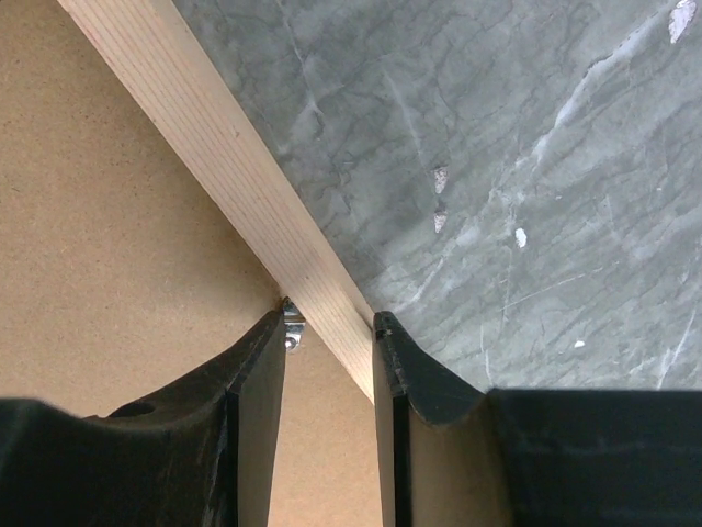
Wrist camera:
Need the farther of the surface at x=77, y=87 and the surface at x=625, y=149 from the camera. The more distant is the surface at x=625, y=149.
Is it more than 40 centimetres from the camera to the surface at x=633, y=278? nope
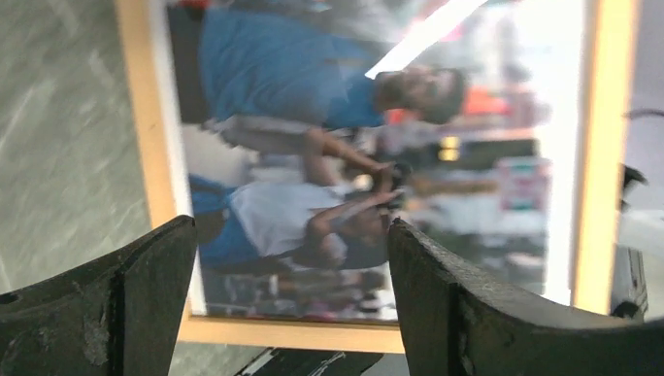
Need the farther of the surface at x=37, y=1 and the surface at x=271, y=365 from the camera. The more distant is the surface at x=271, y=365.
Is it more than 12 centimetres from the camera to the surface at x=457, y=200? yep
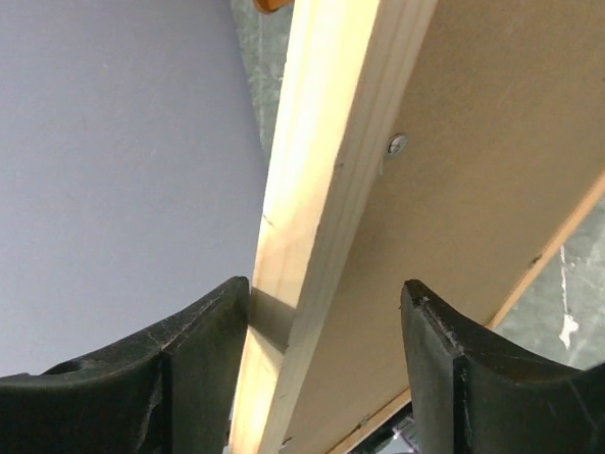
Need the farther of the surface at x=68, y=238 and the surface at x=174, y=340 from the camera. The more distant is the surface at x=68, y=238.
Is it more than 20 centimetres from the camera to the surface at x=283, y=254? nope
